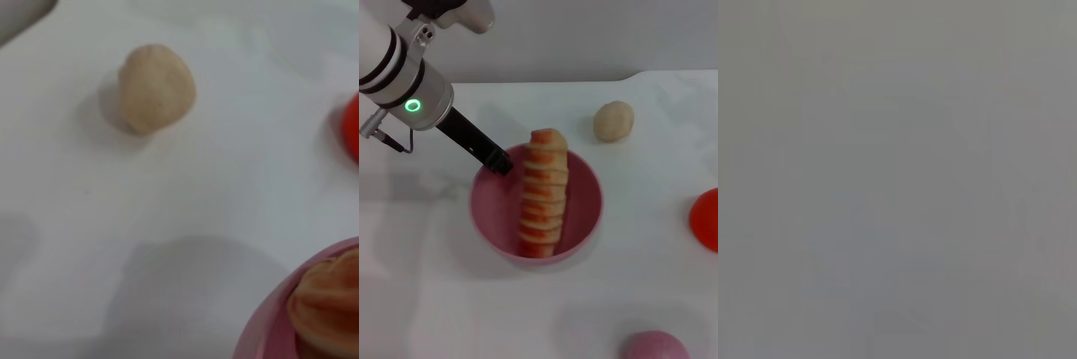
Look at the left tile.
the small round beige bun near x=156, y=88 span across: 2.1 in
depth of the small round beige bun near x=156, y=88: 12.3 in
